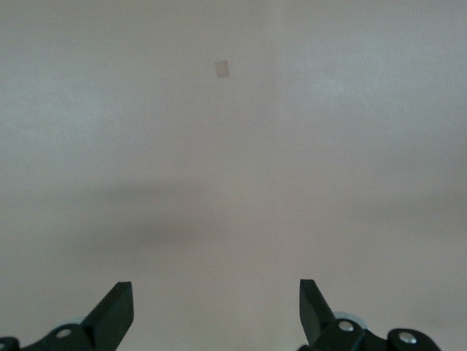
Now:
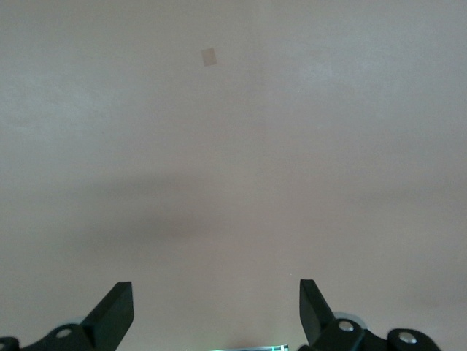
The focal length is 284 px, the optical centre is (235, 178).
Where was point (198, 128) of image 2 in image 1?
[209, 139]
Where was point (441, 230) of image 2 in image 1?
[448, 249]
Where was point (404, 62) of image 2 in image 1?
[415, 81]
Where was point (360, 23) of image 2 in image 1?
[372, 41]
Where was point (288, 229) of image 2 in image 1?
[295, 242]
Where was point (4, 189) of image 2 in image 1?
[10, 193]
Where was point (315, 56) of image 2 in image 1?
[327, 72]
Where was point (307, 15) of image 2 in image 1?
[321, 32]
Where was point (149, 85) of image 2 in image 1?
[161, 95]
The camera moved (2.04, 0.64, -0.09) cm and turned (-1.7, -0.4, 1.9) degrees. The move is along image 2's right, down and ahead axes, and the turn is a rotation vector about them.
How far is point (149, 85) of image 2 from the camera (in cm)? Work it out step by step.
In image 1: (161, 95)
Lens distortion: small
Corrected for the turn = (161, 95) rotated by (1.7, 0.4, -1.9) degrees = (160, 88)
Parallax in x = 160 - 149 = 11 px
Pixels from centre = 160 - 235 = -75 px
Depth = (focal length × move right - pixels from centre × move ahead) / parallax = (284 × 2.04 - (-75) × (-0.09)) / 11 = (579.36 - 6.75) / 11 = 572.61 / 11 = 52.1 cm
